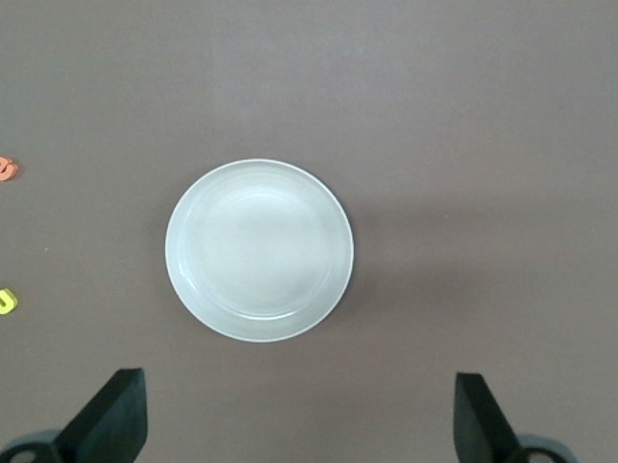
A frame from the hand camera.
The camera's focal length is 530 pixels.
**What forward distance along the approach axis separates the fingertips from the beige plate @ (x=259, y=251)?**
~40.6 centimetres

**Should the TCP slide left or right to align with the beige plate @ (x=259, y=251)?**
left

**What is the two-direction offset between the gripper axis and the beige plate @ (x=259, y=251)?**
left: 7.2 centimetres, down: 5.1 centimetres

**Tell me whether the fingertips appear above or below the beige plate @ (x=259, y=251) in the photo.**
below

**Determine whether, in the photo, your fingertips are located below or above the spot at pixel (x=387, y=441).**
above

